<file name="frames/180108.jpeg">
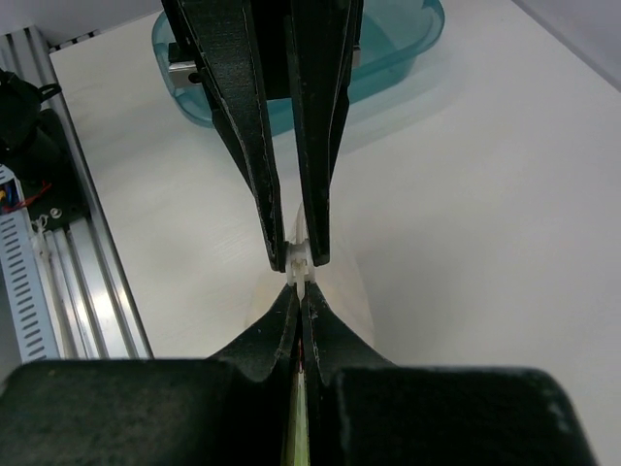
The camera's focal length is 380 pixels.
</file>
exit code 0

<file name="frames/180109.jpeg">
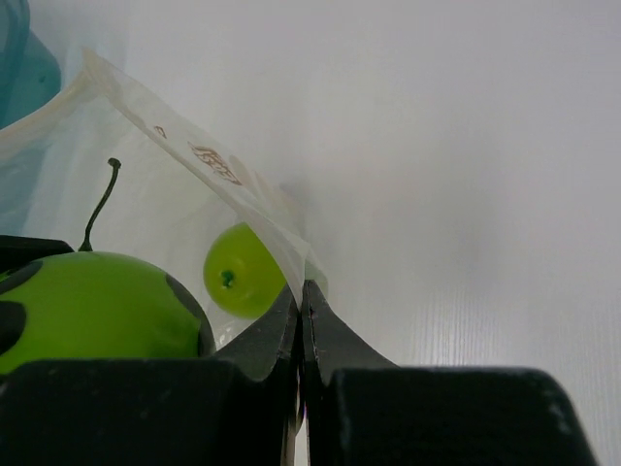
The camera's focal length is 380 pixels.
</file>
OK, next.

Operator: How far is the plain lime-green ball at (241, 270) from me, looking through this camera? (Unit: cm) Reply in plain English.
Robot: 28.5 centimetres or so.
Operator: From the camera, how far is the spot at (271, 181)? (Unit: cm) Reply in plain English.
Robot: 37.1 centimetres or so.
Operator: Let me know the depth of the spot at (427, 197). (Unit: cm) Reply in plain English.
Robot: It's about 34.6 centimetres away.
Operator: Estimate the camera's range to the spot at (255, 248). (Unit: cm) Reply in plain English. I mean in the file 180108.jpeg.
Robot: Approximately 45.9 centimetres.
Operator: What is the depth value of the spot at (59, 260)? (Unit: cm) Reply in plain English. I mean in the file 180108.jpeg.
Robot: The depth is 46.1 centimetres.
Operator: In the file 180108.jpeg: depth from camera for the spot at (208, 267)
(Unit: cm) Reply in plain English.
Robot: That's 45.2 centimetres.
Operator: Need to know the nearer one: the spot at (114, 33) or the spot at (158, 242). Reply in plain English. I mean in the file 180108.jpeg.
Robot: The spot at (158, 242), by the look of it.
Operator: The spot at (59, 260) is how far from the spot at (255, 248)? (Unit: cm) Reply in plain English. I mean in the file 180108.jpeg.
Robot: That's roughly 24.2 centimetres.
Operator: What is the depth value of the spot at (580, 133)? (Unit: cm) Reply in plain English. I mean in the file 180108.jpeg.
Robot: Roughly 50.4 centimetres from the viewpoint.
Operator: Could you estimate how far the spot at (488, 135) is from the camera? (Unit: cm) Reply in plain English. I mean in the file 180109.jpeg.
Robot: Somewhere near 35.0 centimetres.
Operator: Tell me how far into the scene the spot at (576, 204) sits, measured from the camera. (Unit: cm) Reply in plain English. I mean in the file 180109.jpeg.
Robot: The spot at (576, 204) sits about 32.8 centimetres away.
